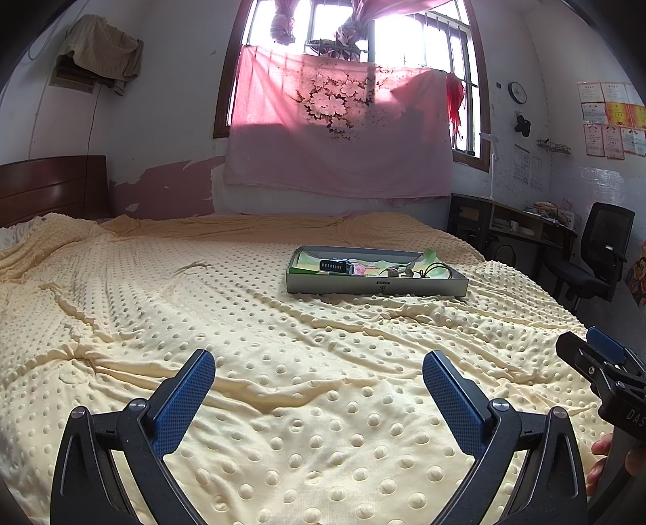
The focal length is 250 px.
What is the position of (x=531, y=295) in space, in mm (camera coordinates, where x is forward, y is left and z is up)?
(432, -504, -32)

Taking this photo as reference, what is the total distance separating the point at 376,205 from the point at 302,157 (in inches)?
19.70

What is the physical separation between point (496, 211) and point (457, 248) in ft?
1.788

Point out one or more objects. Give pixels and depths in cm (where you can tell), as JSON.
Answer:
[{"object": "yellow blanket", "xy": [202, 323], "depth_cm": 27.0}, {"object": "blue strap", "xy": [336, 265], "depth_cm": 41.0}, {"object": "wooden headboard", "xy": [53, 188]}, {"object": "metal trinket", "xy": [405, 271], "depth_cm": 46.1}, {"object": "desk", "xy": [513, 226], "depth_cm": 109.7}, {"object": "shallow grey box", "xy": [376, 285], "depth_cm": 41.4}]

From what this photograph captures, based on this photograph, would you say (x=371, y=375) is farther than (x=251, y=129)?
No

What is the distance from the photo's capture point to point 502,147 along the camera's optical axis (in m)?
1.216

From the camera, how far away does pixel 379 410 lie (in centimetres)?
17.4

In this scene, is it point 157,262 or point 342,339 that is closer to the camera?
point 342,339

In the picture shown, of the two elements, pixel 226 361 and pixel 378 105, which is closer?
pixel 226 361

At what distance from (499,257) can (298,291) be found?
1153 millimetres

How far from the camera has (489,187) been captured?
132.3cm

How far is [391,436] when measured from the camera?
0.147 metres

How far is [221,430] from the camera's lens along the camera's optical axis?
155 millimetres

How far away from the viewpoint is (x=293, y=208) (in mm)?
1359

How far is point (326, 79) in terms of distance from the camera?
1095 mm

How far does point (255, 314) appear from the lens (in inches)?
13.83

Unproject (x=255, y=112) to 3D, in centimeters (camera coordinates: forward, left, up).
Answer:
(114.5, 36.2, 96.5)

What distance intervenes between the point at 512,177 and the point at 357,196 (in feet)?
4.068
